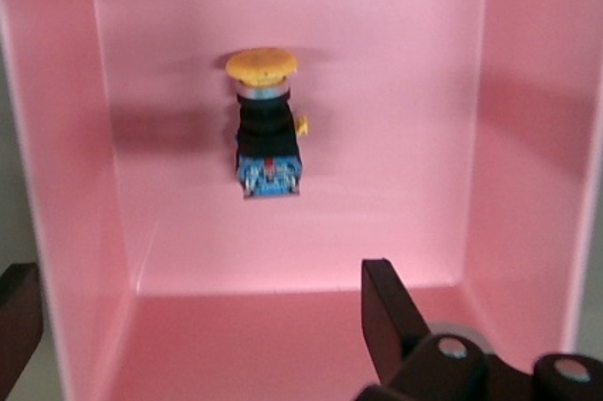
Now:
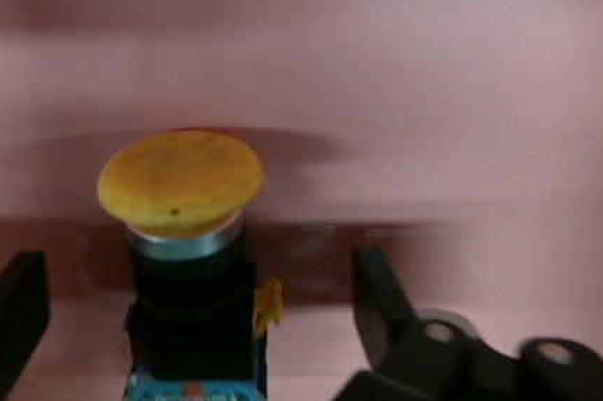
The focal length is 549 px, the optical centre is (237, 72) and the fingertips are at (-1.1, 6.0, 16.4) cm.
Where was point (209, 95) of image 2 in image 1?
[271, 30]
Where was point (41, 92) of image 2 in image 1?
[188, 30]
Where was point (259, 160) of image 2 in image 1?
[295, 59]
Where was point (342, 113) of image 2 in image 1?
[332, 36]
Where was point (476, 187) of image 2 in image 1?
[393, 70]
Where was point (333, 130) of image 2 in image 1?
[328, 45]
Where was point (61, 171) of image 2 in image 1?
[196, 74]
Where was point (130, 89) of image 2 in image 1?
[233, 28]
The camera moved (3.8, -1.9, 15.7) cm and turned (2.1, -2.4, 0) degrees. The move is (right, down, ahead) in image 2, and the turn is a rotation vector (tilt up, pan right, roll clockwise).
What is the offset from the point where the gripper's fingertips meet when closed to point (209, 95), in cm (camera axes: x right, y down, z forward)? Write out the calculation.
In image 1: (271, 30)
Lens distortion: small
With the camera's turn undone = (271, 30) rotated by (-2.1, 2.4, 0) degrees = (294, 50)
Disparity in x = 294 − 209 = 85 px
Pixels from centre = 294 − 237 = 57 px
Depth = (focal length × move right − pixels from centre × move ahead) ÷ disparity = (549 × 3.8 − 57 × 15.7) ÷ 85 = (2086.2 − 894.9) ÷ 85 = 1191.3 ÷ 85 = 14.0 cm
Right of the camera = (x − centre x) × depth ÷ focal length = (209 − 237) × 14.0 ÷ 549 = -0.7 cm
Down from the camera = (y − centre y) × depth ÷ focal length = (95 − 72) × 14.0 ÷ 549 = 0.6 cm
Offset = (right, down, depth) − fingertips = (-0.7, 0.6, 14.0) − (-1.1, 6.0, 16.4) = (0.4, -5.4, -2.4) cm
Would closing now pinch that exact spot? no
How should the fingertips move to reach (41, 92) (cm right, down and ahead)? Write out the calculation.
In image 1: (188, 30)
Lens distortion: small
With the camera's turn undone = (188, 30) rotated by (-2.1, 2.4, 0) degrees = (211, 50)
Disparity in x = 211 − 41 = 170 px
Pixels from centre = 211 − 237 = -26 px
Depth = (focal length × move right − pixels from centre × move ahead) ÷ disparity = (549 × 3.8 − (-26) × 15.7) ÷ 170 = (2086.2 − (-408.2)) ÷ 170 = 2494.4 ÷ 170 = 14.7 cm
Right of the camera = (x − centre x) × depth ÷ focal length = (41 − 237) × 14.7 ÷ 549 = -5.2 cm
Down from the camera = (y − centre y) × depth ÷ focal length = (92 − 72) × 14.7 ÷ 549 = 0.5 cm
Offset = (right, down, depth) − fingertips = (-5.2, 0.5, 14.7) − (-1.1, 6.0, 16.4) = (-4.1, -5.5, -1.7) cm
Would closing now pinch that exact spot? no
